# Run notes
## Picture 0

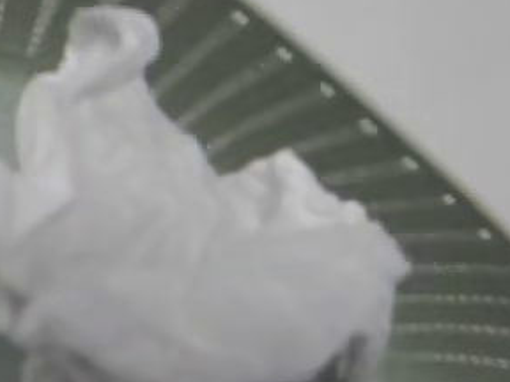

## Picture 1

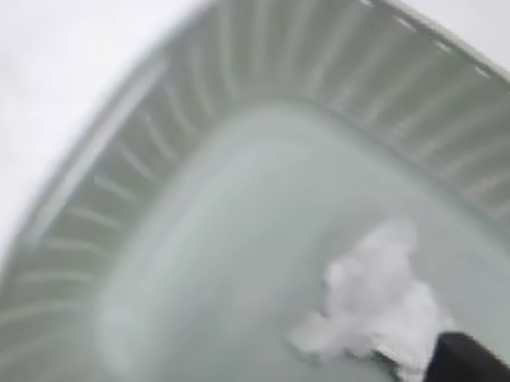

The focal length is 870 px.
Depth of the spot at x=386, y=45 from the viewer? 9 inches
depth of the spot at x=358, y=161 12 inches
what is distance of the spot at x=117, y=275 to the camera 11 inches
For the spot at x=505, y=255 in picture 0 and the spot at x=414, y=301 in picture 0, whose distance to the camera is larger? the spot at x=414, y=301 in picture 0
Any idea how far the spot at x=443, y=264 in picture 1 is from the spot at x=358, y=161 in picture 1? 2 inches
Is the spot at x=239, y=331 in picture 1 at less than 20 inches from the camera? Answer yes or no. yes
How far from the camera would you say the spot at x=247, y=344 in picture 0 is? 4 inches
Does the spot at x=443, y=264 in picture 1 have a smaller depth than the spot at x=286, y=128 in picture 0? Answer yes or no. no
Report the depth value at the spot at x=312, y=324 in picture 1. 12 inches
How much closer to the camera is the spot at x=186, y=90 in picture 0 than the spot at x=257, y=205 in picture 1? 3 inches
